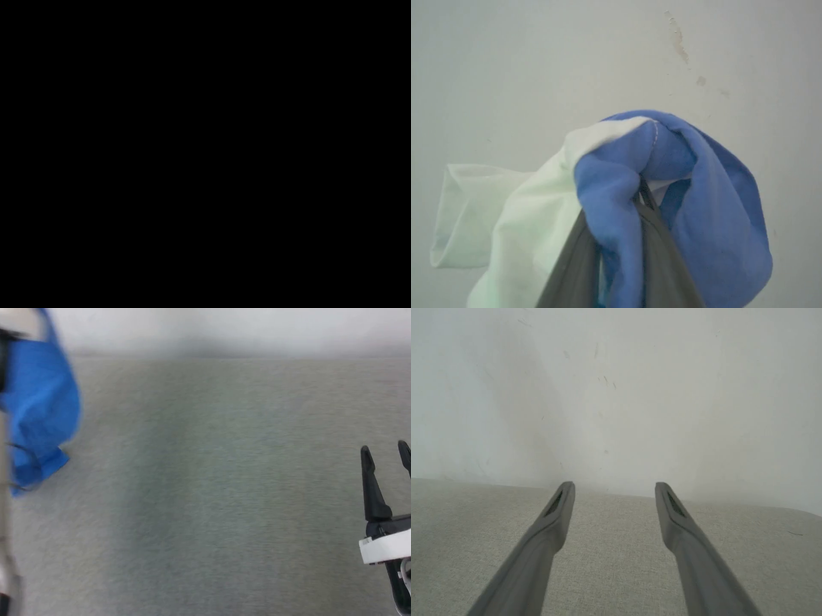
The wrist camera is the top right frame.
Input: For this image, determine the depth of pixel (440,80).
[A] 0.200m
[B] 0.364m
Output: [B] 0.364m
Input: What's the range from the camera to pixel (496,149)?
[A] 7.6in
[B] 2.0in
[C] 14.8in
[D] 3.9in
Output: [C] 14.8in
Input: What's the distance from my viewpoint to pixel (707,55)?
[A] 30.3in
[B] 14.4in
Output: [B] 14.4in
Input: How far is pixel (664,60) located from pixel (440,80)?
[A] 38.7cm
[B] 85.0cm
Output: [A] 38.7cm
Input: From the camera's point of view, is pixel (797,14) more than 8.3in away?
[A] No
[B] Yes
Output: [B] Yes
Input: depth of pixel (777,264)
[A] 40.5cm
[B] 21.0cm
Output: [A] 40.5cm
